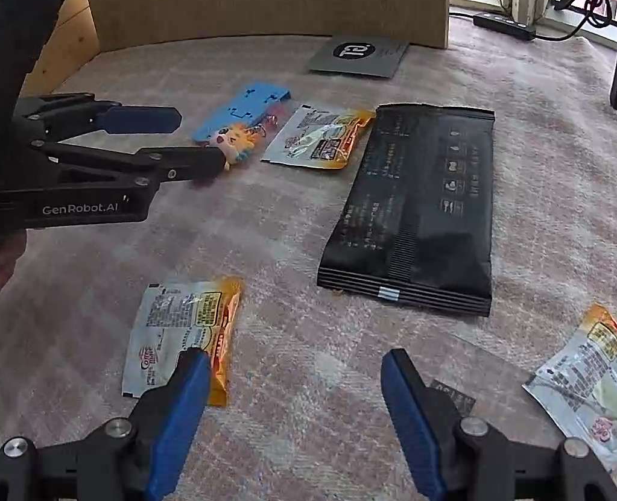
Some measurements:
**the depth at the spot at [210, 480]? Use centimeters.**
12.7 cm

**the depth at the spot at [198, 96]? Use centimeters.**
30.4 cm

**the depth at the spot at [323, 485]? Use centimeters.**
12.1 cm

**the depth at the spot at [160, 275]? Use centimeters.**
19.4 cm

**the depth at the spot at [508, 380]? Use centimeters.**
13.0 cm

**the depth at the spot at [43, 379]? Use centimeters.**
16.7 cm

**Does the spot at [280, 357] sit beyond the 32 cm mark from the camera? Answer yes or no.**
no

